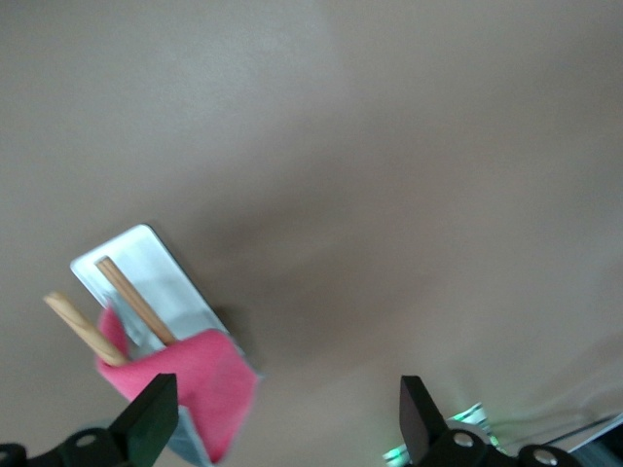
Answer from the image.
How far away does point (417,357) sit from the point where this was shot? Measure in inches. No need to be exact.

24

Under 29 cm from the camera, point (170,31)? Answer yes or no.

no

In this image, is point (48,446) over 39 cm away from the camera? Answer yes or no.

yes

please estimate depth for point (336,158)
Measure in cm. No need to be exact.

49

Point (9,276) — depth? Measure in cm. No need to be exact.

45

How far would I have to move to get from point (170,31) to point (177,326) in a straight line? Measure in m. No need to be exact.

0.36

